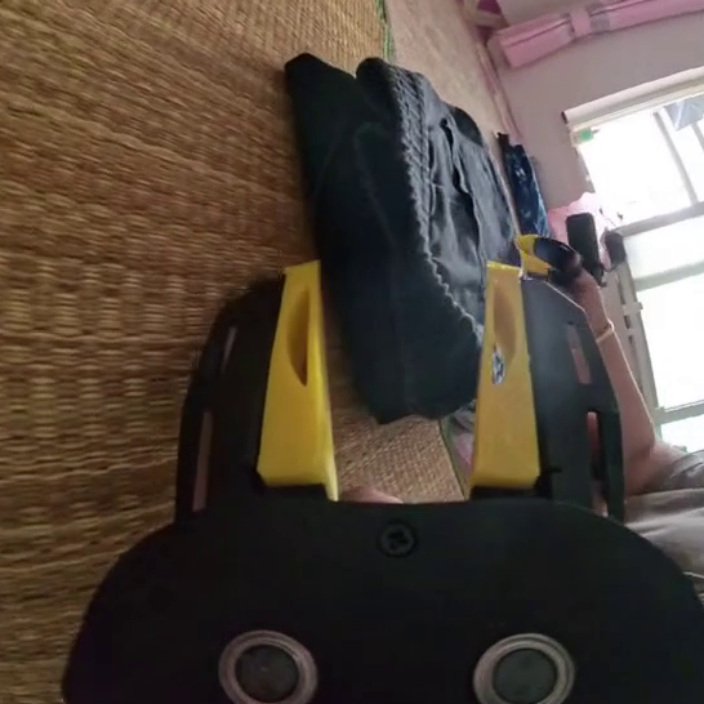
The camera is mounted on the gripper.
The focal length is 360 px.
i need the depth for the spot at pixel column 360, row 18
approximately 33.6 cm
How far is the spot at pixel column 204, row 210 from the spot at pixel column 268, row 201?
approximately 4.9 cm
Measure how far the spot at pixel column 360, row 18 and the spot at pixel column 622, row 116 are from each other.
approximately 233.0 cm
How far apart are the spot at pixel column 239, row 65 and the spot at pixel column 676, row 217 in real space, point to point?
approximately 248.5 cm
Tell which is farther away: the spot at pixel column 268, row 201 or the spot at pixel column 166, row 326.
the spot at pixel column 268, row 201
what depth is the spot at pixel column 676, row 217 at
approximately 151.6 cm
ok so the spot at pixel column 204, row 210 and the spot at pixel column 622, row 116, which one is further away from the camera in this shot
the spot at pixel column 622, row 116
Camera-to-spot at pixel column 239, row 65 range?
approximately 18.9 cm
